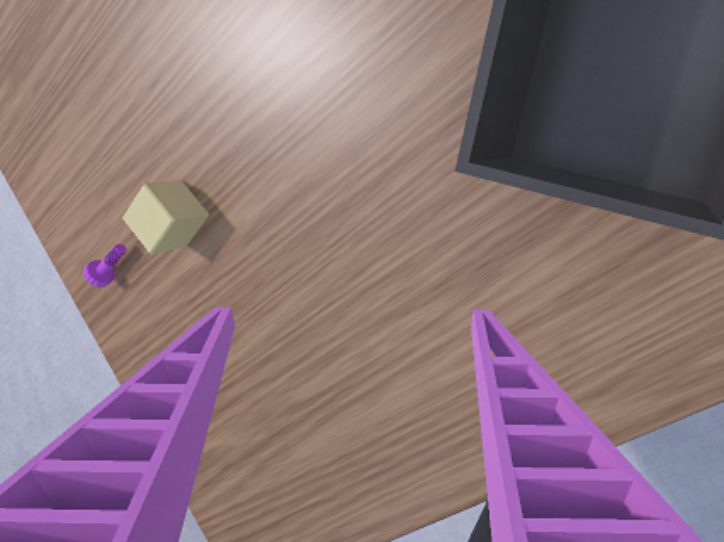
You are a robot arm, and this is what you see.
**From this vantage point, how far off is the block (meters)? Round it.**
0.40 metres.

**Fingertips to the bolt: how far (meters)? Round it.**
Looks like 0.42 metres.

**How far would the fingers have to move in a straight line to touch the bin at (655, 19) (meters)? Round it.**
About 0.26 metres from the bin.

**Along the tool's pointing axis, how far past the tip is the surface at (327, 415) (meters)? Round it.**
The surface at (327, 415) is 0.17 metres ahead.

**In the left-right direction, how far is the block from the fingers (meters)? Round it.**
That's 0.16 metres to the left.

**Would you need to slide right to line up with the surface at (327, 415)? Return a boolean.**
False

